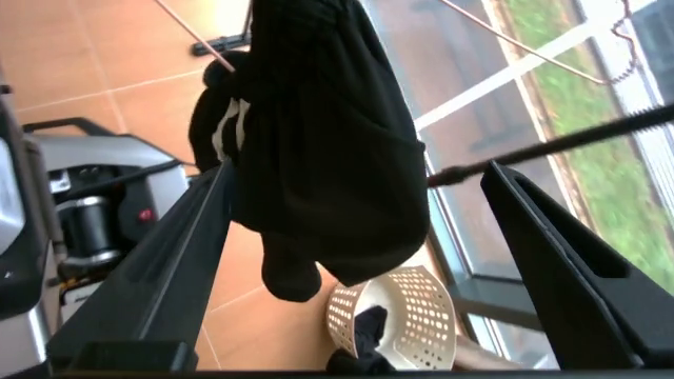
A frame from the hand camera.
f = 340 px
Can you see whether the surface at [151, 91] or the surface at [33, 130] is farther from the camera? the surface at [151, 91]
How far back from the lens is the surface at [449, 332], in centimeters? approx. 115.7 cm
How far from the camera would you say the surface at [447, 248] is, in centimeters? approx. 150.1 cm
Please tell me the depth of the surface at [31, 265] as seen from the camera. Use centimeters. approx. 35.4 cm
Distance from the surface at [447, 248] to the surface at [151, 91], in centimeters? approx. 134.3 cm
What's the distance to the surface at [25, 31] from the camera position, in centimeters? approx. 113.2 cm
